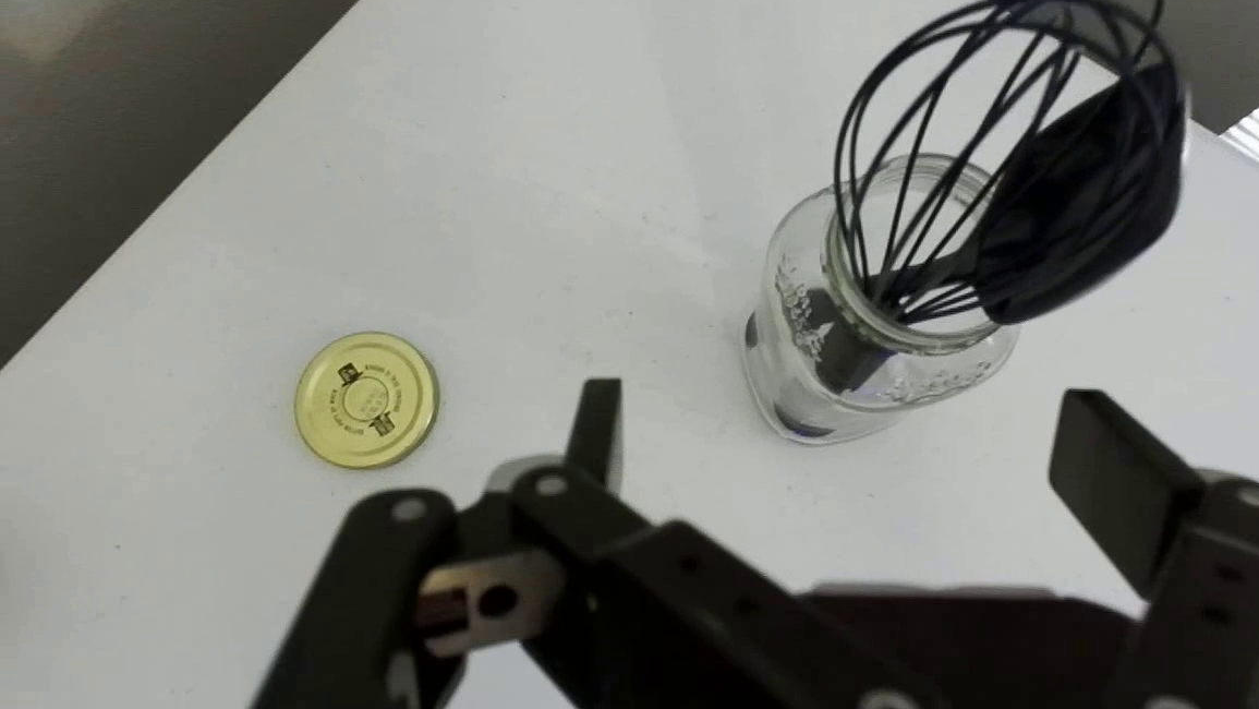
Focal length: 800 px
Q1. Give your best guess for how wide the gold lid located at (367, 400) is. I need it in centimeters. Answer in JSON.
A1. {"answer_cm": 6.6}

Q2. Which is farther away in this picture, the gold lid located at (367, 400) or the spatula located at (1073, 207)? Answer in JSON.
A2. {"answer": "gold lid"}

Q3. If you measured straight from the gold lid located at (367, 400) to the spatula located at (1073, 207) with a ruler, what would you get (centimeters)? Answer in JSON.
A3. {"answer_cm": 30.9}

